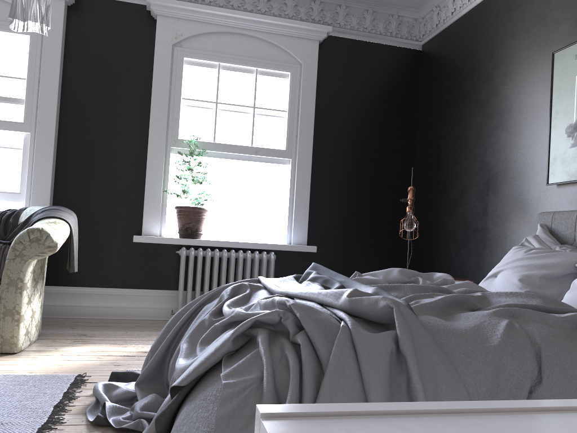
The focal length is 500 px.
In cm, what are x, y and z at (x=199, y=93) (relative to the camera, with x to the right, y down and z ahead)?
(-99, -149, 558)

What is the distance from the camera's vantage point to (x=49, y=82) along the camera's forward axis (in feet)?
16.9

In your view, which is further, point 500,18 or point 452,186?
point 452,186

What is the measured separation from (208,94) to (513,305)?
13.8 feet

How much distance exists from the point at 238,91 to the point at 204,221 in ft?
5.04

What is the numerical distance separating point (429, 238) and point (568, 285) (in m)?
2.75

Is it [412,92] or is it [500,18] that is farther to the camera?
[412,92]

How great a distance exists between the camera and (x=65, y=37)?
5.34 metres

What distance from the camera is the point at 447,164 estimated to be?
18.2ft

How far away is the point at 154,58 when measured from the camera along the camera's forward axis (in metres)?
5.41

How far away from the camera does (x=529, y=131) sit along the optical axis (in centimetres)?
430

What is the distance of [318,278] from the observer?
2769 mm

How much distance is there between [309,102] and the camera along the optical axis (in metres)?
5.82

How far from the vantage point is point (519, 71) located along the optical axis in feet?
14.7

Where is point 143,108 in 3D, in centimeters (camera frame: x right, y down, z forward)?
(-160, -130, 551)

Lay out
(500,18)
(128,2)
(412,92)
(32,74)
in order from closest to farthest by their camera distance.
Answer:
(500,18) → (32,74) → (128,2) → (412,92)

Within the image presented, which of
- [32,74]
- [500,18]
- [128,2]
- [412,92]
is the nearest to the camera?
[500,18]

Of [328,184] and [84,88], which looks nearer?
[84,88]

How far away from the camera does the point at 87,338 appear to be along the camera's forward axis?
434 cm

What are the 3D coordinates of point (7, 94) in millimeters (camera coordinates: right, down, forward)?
(-2883, -1352, 5117)

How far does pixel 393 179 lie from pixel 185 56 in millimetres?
2843

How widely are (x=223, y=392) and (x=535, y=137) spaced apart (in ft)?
12.4

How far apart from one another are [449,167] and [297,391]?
452 centimetres
